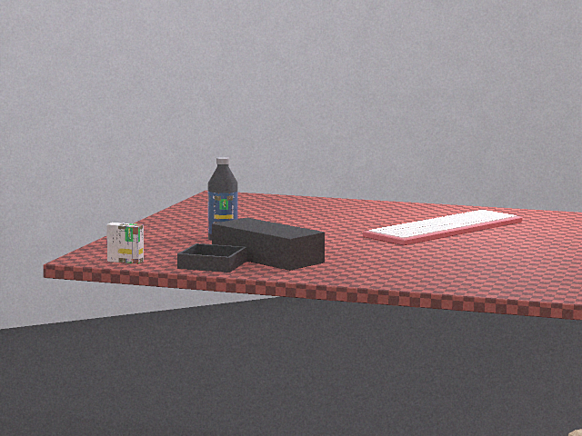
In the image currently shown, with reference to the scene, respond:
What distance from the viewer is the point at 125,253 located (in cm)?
305.6

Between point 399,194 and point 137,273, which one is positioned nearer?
point 137,273

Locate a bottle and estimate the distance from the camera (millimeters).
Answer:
(222,194), 3277 millimeters

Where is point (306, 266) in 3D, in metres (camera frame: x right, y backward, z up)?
(0.032, -3.039, -0.103)

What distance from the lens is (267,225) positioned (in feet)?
10.270

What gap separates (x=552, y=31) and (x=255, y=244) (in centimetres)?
365.7

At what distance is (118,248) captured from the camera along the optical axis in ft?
10.038

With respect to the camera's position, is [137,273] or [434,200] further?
[434,200]

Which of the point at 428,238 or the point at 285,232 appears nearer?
the point at 285,232

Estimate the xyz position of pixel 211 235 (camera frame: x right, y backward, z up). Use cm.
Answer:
(-18.3, -330.6, -4.1)

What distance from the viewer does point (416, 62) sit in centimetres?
608.4

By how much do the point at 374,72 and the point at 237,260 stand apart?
308.2 cm

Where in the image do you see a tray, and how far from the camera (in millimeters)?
(212,258), 2985 millimeters

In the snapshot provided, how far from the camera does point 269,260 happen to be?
304.0cm

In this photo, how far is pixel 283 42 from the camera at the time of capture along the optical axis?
18.938ft

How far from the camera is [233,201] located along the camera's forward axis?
10.797 feet

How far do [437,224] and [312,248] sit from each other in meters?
0.494

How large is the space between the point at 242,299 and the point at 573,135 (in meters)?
1.771

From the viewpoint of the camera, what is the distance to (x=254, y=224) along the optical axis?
3.139 metres
